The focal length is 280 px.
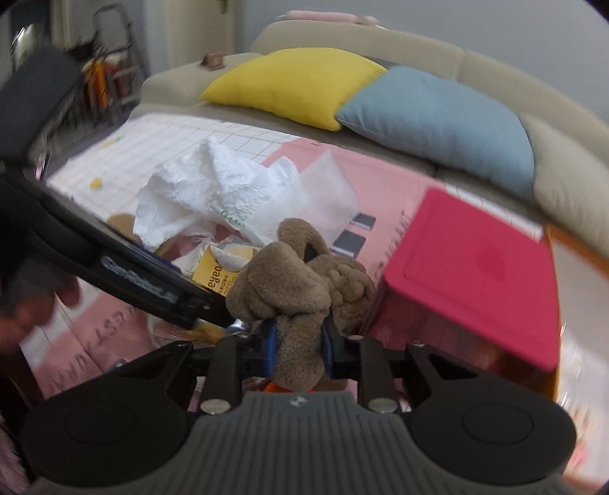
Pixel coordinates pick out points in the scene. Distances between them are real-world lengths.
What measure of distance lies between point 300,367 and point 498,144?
52.8 cm

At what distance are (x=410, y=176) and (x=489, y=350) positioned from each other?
1.204 ft

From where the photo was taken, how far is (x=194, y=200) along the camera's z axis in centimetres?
27.1

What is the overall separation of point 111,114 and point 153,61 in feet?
2.017

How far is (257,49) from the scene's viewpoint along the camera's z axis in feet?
3.711

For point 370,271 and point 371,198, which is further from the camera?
point 371,198

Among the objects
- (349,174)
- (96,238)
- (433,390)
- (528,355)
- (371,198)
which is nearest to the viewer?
(433,390)

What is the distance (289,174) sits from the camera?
299mm

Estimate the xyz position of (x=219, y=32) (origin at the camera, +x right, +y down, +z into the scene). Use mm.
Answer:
(-810, -2249, 2116)

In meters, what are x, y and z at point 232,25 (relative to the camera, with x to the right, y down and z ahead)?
(-0.698, -2.392, 2.167)

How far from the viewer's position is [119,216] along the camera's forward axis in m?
0.296

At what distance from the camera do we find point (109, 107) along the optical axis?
185.1cm

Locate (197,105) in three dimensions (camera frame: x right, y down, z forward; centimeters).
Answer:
(-31.0, -45.7, 73.6)

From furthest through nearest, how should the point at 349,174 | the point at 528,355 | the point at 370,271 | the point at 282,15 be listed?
the point at 282,15, the point at 349,174, the point at 370,271, the point at 528,355

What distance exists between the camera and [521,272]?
141mm

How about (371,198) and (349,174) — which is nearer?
(371,198)

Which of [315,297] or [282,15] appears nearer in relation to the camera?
[315,297]

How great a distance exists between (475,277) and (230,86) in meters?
0.705

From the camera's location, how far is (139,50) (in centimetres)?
160.4

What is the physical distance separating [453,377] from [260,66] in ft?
2.513

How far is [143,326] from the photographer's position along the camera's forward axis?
0.758 feet

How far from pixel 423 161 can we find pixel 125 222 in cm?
52.9

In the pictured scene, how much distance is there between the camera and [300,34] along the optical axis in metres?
1.029
